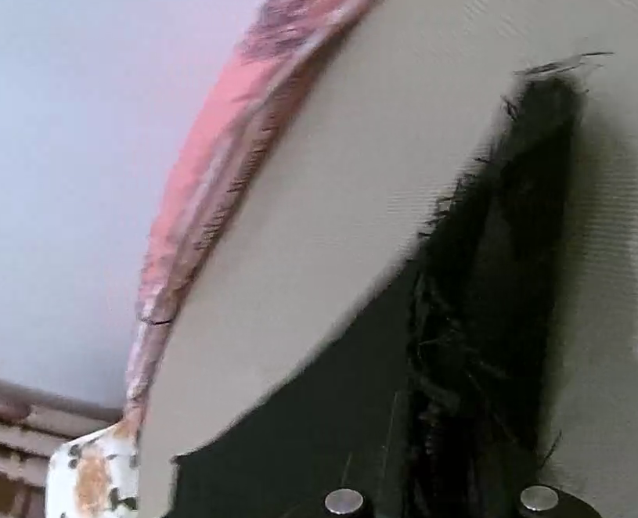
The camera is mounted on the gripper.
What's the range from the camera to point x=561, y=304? 15.3 cm.
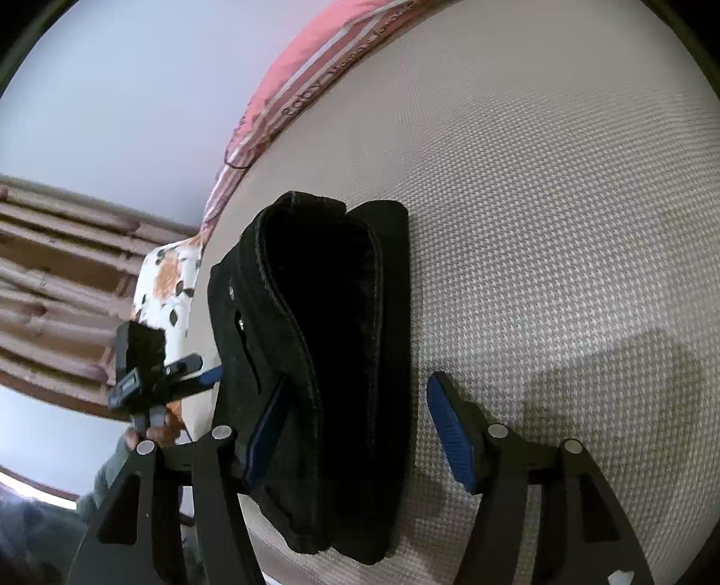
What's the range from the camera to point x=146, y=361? 28.0 cm.
